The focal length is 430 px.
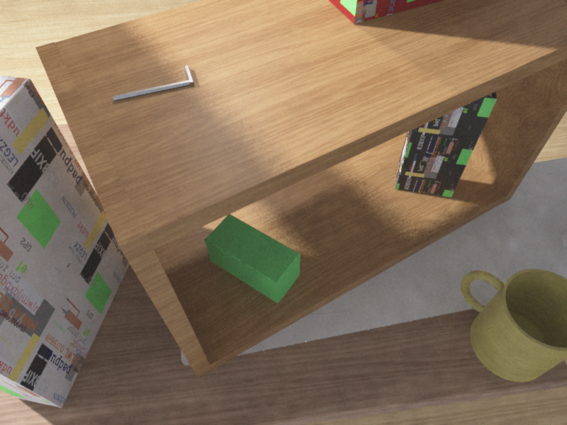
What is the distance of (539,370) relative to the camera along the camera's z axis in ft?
1.448

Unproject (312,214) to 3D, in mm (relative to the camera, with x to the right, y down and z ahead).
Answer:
(41, 3, 598)

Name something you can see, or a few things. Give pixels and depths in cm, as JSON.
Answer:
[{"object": "block", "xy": [254, 257], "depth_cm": 49.6}, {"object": "box", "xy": [442, 149], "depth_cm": 54.6}, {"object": "hex key", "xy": [158, 88], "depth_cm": 35.5}, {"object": "mug", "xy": [531, 312], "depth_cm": 50.0}]

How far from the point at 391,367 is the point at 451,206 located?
24.7cm

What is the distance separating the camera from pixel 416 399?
0.465m

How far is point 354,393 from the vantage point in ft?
1.541

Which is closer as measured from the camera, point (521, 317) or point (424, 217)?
point (521, 317)

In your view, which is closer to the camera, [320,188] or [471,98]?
[471,98]

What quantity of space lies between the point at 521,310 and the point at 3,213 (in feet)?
1.804

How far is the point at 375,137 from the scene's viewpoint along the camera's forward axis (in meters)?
0.330

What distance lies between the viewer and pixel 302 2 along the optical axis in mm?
446

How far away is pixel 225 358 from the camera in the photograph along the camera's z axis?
485mm

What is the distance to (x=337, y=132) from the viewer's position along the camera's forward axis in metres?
0.323

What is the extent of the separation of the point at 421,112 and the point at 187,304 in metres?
0.347

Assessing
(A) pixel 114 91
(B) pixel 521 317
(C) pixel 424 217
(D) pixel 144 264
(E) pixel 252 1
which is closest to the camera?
(D) pixel 144 264

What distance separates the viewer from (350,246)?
0.565 m

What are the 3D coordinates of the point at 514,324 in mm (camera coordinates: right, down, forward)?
(223, 108, 411)
